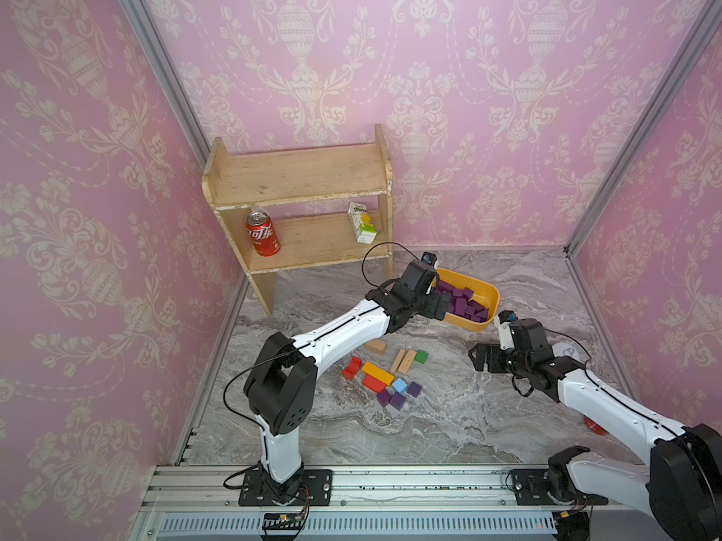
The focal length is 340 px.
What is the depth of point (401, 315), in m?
0.63
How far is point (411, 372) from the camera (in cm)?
93.0
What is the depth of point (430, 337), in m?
1.00
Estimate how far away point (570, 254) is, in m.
1.26
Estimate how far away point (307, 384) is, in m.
0.47
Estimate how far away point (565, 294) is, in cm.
110.7
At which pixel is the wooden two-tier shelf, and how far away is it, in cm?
(290, 209), 113.3 cm
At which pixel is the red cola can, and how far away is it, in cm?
(260, 229), 83.9 cm
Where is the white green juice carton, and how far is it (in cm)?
(364, 231), 90.5 cm
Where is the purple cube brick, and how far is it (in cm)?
(397, 400), 86.2 cm
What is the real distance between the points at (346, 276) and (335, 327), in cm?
61.7
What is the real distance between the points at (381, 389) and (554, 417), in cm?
44.9
